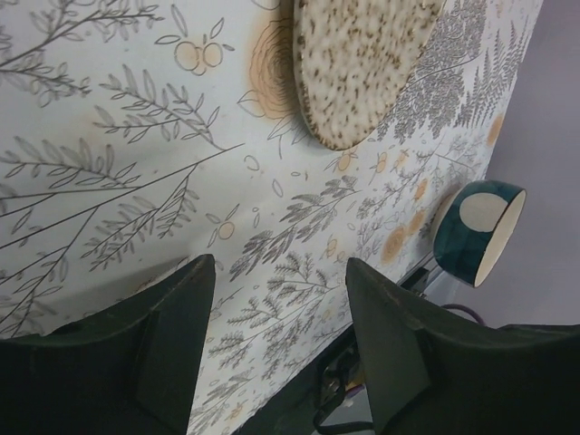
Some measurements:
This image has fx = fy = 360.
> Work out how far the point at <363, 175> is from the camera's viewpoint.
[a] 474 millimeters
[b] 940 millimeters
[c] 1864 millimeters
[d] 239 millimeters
d
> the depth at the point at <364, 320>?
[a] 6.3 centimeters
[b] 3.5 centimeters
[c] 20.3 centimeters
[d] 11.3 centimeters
d
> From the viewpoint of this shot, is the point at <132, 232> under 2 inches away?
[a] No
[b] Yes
a
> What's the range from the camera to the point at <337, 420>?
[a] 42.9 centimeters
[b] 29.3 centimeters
a
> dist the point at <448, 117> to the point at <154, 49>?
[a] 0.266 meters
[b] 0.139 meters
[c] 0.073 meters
a
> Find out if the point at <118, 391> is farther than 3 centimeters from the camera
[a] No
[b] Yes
b
